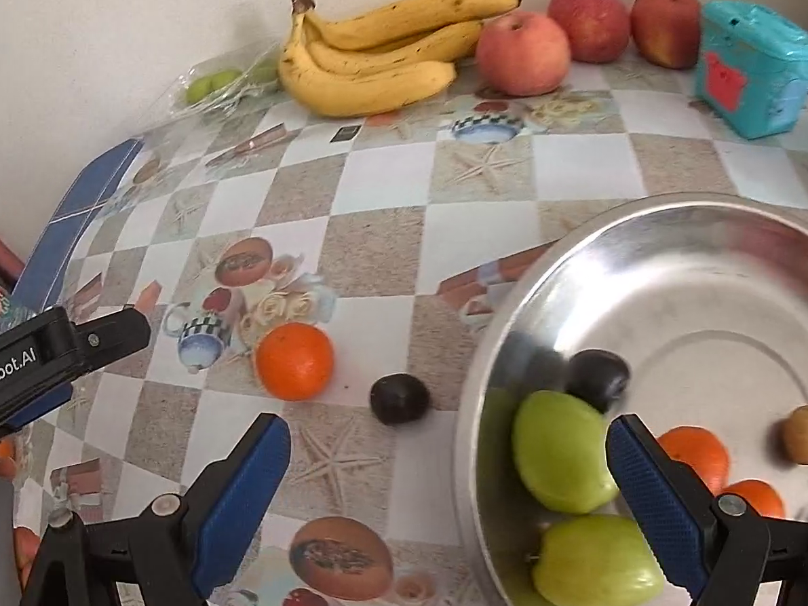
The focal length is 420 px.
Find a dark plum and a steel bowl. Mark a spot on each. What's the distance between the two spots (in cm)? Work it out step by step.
Dark plum: pixel (398, 399), depth ≈ 17.3 cm
Steel bowl: pixel (753, 231), depth ≈ 16.9 cm
Difference in the image plane ≈ 19.4 cm
Depth difference = 17.3 − 16.9 = 0.4 cm
Distance = √(difference in the image plane² + depth difference²) = √(19.4² + 0.4²) = 19.4 cm
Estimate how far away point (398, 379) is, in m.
0.177
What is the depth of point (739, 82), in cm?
20.2
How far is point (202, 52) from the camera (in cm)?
39.6
